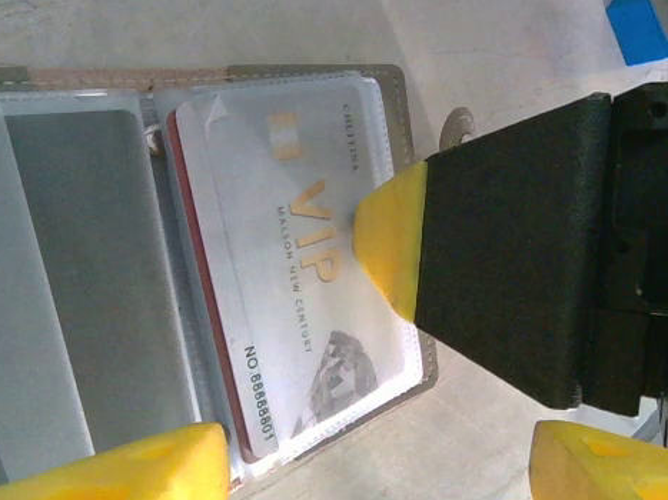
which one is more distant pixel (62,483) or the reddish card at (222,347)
reddish card at (222,347)
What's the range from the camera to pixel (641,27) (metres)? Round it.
0.24
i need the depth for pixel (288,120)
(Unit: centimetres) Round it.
14
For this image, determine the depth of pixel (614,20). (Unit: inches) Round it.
10
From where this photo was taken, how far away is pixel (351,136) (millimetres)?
154
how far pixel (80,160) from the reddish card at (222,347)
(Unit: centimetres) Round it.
5
